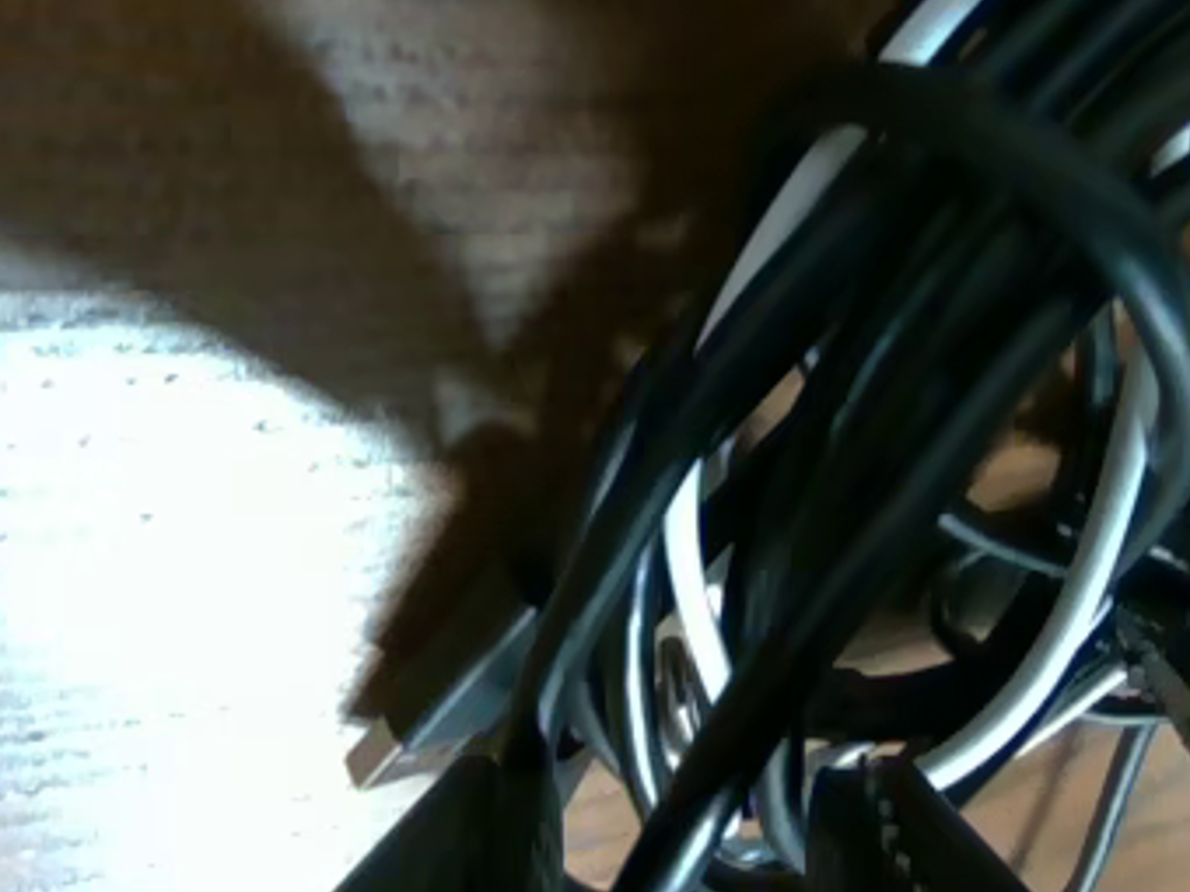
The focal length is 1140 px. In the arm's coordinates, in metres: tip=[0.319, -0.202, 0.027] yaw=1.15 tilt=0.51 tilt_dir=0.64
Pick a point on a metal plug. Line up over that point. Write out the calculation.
Metal plug: pixel (435, 704)
Spot straight below the gripper: (662, 793)
Gap right in the picture ≈ -0.014 m
Gap up in the picture ≈ -0.018 m, ignoring height (the point only appears above the landing spot because of the viewpoint)
Picture right, in the arm's axes = (cos(yaw), sin(yaw)) = (cos(1.15), sin(1.15)) = (0.408, 0.913)
Picture up, in the arm's axes = (-sin(yaw), cos(yaw)) = (-0.913, 0.408)
Move = gap right × picture right + gap up × picture up = -0.014 × (0.408, 0.913) + (-0.018) × (-0.913, 0.408) = (0.011, -0.020) m
Target = tip + move = (0.319, -0.202) + (0.011, -0.020) = (0.330, -0.222) m
Distance to move = √(0.011² + (-0.020)²) = 0.023 m
Lined up already (within 0.02 m)? 0.023 ≥ 0.02, so no
